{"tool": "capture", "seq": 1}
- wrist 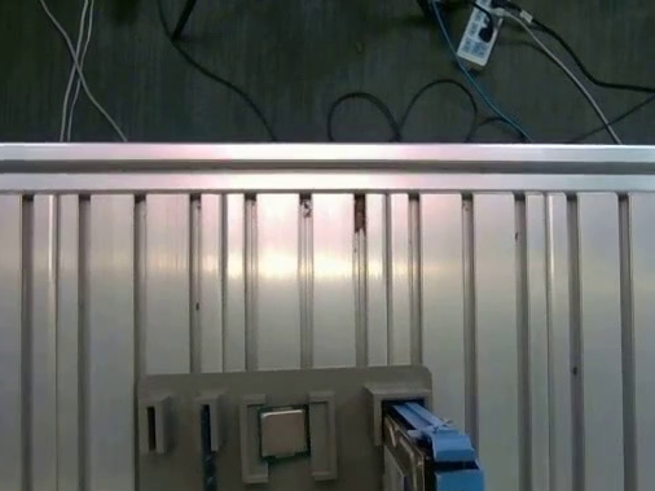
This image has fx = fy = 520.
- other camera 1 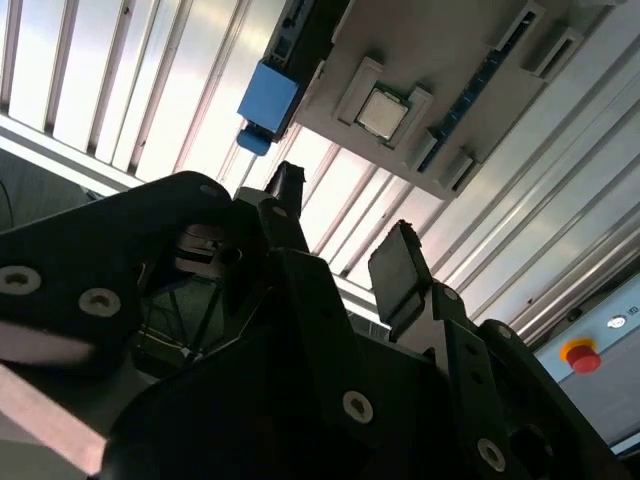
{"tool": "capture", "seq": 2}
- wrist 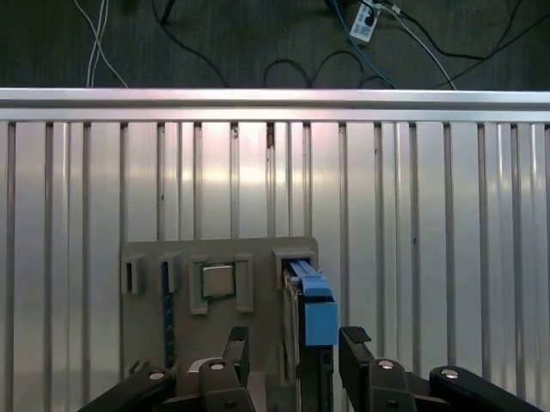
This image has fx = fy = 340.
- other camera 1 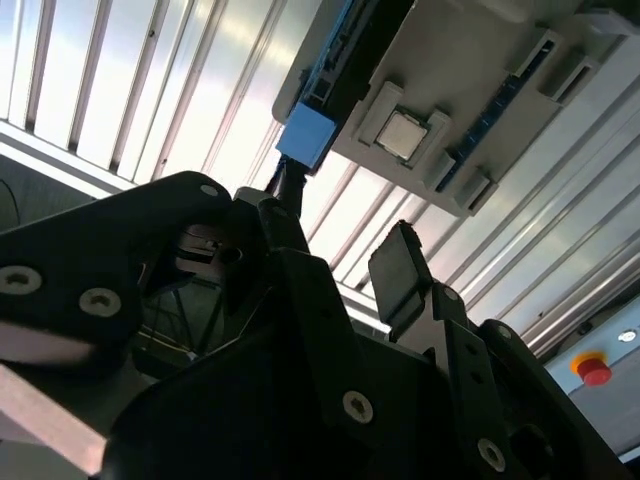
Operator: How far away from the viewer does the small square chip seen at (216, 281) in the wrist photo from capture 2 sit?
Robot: 0.350 m
